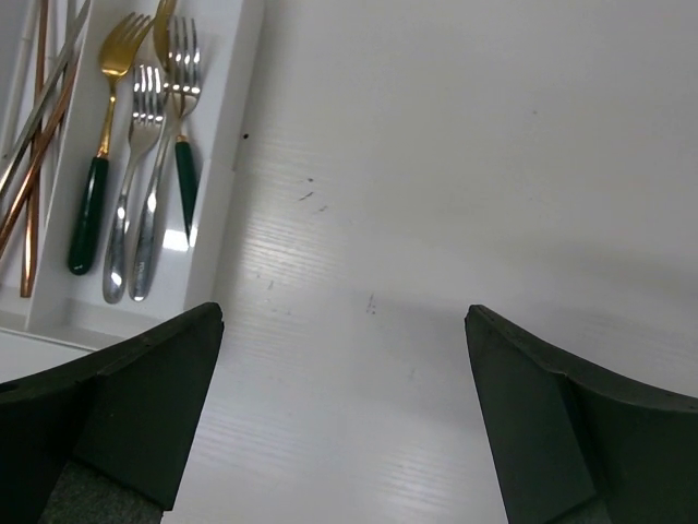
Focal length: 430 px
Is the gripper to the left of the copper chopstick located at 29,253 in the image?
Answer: No.
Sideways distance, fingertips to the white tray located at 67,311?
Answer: I'd say 202 mm left.
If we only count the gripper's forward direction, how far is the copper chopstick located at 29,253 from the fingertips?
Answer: 115 mm from the fingertips.
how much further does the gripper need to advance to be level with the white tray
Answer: About 83 mm, forward only.
